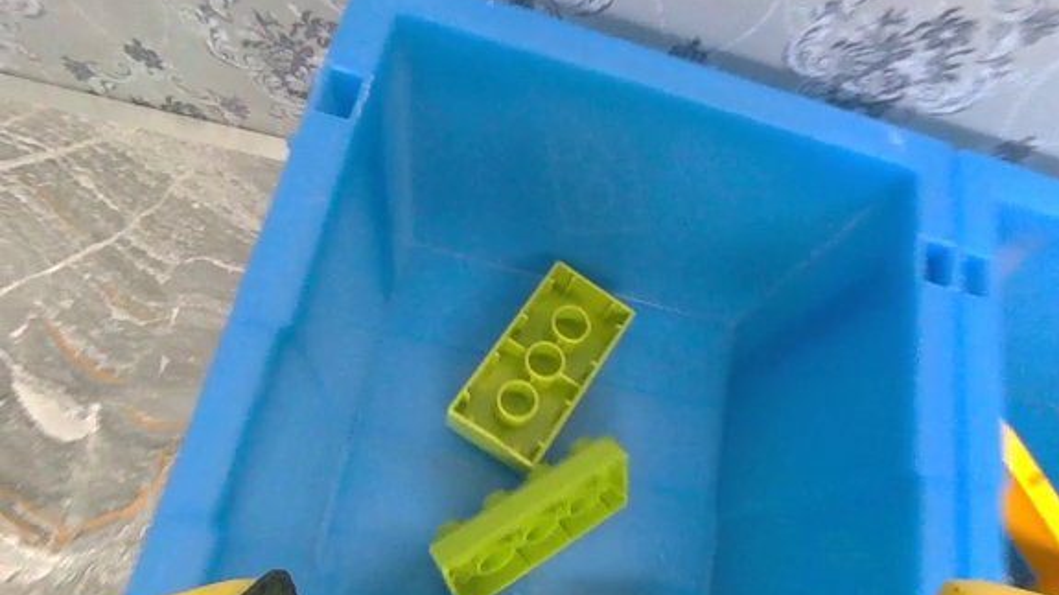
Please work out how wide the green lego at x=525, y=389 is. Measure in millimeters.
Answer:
32 millimeters
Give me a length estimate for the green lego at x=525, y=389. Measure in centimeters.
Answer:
6.5 centimeters
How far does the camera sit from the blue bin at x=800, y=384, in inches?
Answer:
8.5 inches
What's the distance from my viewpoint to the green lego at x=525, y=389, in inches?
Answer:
9.1 inches
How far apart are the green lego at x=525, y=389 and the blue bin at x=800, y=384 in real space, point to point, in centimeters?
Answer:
8.5 centimeters
